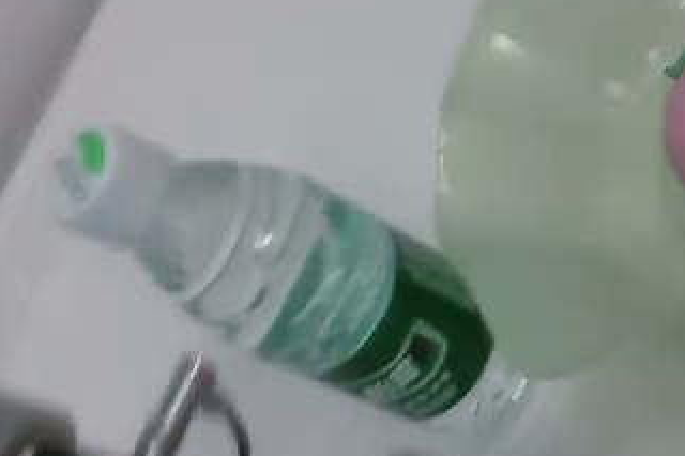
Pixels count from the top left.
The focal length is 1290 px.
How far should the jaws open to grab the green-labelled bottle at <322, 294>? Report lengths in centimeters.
5.5 cm

